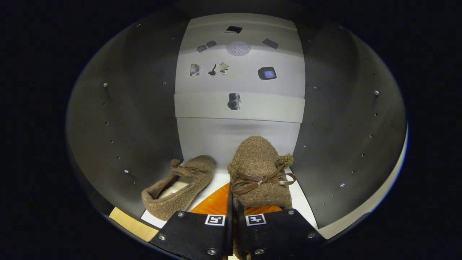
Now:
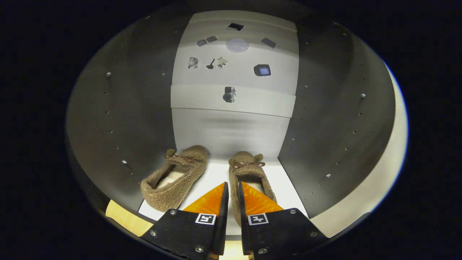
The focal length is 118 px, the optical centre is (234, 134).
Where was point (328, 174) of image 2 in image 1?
[342, 184]
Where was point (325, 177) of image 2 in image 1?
[339, 187]
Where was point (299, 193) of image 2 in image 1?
[310, 202]
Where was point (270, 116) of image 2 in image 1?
[279, 122]
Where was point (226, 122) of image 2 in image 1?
[232, 131]
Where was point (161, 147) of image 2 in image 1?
[166, 157]
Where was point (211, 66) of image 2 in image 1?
[213, 72]
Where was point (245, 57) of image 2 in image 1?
[248, 60]
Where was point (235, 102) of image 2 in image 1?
[241, 109]
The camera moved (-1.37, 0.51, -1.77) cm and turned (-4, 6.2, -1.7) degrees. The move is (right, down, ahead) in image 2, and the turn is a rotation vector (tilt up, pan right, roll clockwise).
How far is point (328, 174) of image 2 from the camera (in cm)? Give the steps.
In image 1: (342, 184)
Lens distortion: too large to triangulate
Depth ~ 14.8 cm
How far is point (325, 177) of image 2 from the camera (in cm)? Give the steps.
In image 1: (339, 187)
Lens distortion: too large to triangulate
Depth ~ 15.3 cm
